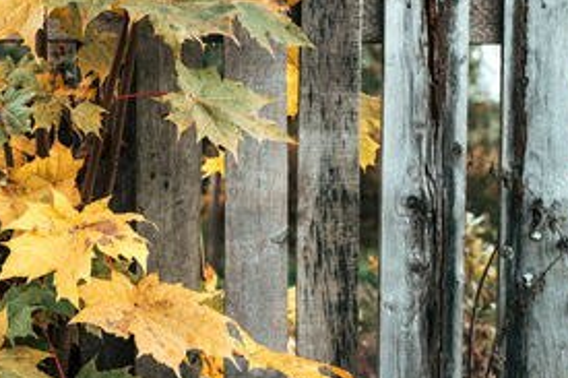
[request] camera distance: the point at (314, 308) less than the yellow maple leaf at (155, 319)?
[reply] No
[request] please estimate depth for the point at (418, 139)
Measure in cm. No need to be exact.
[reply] 157 cm
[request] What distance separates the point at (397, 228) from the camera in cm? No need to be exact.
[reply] 157 cm
